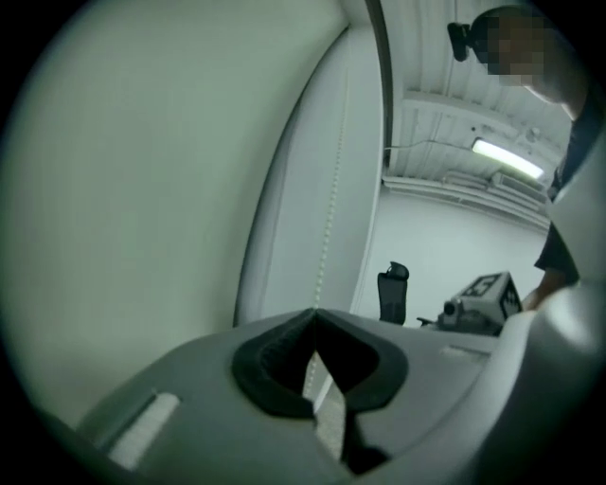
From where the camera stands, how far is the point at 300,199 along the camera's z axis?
197mm

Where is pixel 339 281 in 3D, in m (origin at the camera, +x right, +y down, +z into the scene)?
(0.036, 0.047, 0.158)

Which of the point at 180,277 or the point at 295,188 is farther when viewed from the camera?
the point at 295,188

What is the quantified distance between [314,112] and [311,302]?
331 mm

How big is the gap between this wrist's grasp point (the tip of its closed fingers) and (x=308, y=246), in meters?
0.08

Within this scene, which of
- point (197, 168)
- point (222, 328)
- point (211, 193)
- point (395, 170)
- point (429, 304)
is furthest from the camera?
point (395, 170)

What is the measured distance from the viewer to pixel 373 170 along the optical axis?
165 millimetres

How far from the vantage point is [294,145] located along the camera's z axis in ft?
0.73

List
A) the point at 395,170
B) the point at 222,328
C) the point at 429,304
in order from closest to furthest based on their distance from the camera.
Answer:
the point at 222,328, the point at 429,304, the point at 395,170

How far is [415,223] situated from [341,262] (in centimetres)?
249.6

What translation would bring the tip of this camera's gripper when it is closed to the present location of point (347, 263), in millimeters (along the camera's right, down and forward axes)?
(37, -27, 49)

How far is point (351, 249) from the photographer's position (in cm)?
16.0

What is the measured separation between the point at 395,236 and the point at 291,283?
2359mm

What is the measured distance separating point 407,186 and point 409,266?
48.54 inches

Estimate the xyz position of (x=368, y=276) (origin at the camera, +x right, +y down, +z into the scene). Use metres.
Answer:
(0.963, 0.563, 2.117)

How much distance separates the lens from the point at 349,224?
0.543 feet

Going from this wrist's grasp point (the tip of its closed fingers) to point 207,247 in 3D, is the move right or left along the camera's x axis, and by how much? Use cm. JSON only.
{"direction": "left", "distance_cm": 12.1}

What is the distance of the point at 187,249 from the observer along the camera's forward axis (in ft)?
0.39

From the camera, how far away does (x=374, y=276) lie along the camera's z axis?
6.833ft

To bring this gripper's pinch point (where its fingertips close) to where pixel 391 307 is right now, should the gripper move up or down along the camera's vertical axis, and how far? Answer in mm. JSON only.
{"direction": "down", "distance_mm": 559}

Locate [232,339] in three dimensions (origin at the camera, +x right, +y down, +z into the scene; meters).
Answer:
(-0.040, 0.053, 0.062)

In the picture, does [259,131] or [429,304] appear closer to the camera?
[259,131]

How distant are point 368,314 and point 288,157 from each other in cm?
242.4

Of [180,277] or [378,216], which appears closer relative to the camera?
[180,277]

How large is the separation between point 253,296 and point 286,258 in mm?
81

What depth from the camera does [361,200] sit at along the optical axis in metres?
0.17

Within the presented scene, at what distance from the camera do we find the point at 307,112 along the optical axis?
23.0cm
